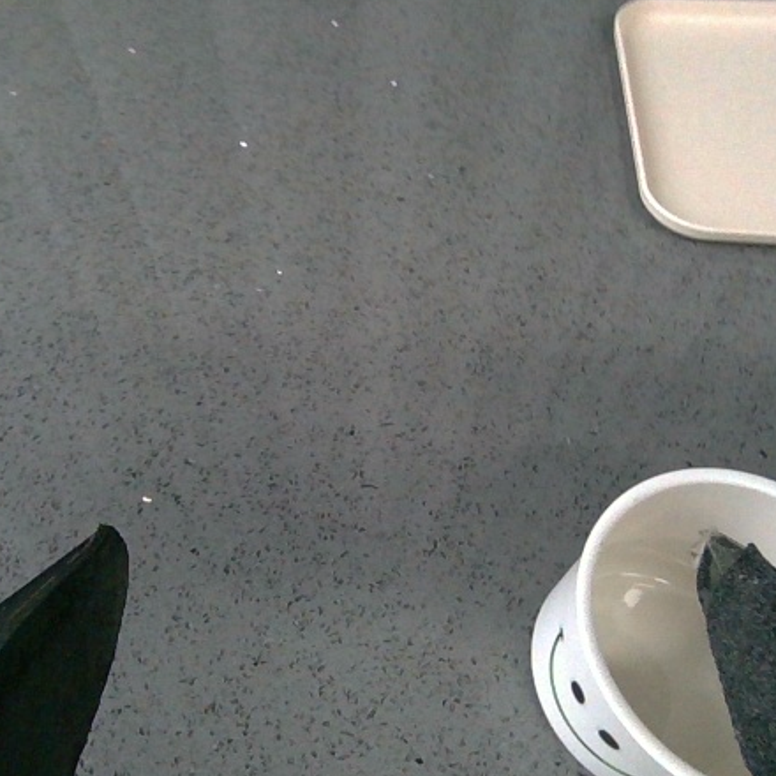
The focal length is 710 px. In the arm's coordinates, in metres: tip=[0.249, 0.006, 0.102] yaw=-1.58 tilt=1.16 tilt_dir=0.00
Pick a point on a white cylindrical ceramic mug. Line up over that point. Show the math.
White cylindrical ceramic mug: at (593, 672)
Where the gripper would land: (360, 773)
Gap right in the picture ~ 0.058 m
Gap up in the picture ~ 0.011 m
Picture right, in the arm's axes = (cos(yaw), sin(yaw)) = (cos(-1.58), sin(-1.58)) = (-0.009, -1.000)
Picture up, in the arm's axes = (-sin(yaw), cos(yaw)) = (1.000, -0.009)
Move = gap right * picture right + gap up * picture up = 0.058 * (-0.009, -1.000) + 0.011 * (1.000, -0.009) = (0.010, -0.058) m
Goal = tip + move = (0.249, 0.006) + (0.010, -0.058) = (0.259, -0.052) m
Length of the move = sqrt(0.010**2 + (-0.058)**2) = 0.059 m
Lined up already (within 0.02 m)? 0.059 >= 0.02, so no
